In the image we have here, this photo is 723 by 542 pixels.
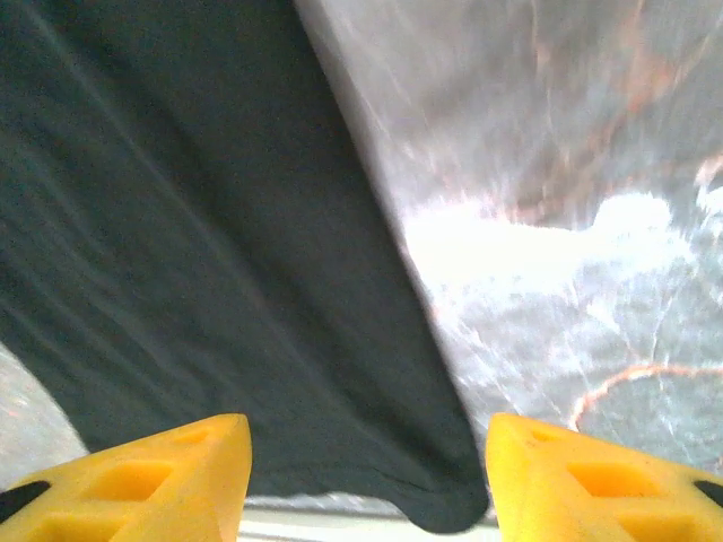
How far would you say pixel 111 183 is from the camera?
6.67 inches

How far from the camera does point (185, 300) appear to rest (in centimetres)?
18.9

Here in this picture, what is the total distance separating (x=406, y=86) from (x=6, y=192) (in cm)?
18.2

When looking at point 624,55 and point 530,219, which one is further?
point 530,219

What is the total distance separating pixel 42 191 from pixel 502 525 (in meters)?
0.206

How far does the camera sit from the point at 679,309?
0.410 feet

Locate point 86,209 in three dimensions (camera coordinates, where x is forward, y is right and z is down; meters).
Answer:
(0.181, -0.115, -0.024)

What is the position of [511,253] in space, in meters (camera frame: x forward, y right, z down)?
(0.133, 0.044, -0.004)

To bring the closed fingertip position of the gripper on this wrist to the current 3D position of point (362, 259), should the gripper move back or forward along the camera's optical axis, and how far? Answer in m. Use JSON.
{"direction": "forward", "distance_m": 0.054}

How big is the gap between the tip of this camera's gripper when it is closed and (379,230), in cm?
6.7

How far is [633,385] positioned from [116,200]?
0.651 ft

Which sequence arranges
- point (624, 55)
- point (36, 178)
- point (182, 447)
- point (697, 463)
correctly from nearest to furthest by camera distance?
point (182, 447)
point (624, 55)
point (697, 463)
point (36, 178)

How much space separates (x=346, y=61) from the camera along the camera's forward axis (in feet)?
0.394

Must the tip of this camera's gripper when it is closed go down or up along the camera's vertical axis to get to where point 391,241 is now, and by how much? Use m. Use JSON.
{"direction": "up", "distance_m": 0.044}

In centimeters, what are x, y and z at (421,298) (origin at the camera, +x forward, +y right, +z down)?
(15.1, 1.9, 1.1)

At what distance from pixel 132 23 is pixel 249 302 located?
10.1 centimetres

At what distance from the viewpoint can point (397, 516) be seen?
22.3 centimetres

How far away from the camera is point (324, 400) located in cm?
19.3

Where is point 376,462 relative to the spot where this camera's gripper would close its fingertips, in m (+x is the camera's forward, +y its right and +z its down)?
(0.109, 0.004, 0.055)

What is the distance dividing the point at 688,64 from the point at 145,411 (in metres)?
0.279

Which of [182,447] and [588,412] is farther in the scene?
[588,412]

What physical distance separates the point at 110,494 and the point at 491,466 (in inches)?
2.73

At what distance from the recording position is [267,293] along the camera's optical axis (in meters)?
0.169

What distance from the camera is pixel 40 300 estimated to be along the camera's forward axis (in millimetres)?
223

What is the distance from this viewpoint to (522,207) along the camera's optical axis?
0.410 feet

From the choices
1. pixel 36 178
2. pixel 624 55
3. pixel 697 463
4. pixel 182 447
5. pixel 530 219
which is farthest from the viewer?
pixel 36 178

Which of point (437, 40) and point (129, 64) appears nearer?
point (437, 40)
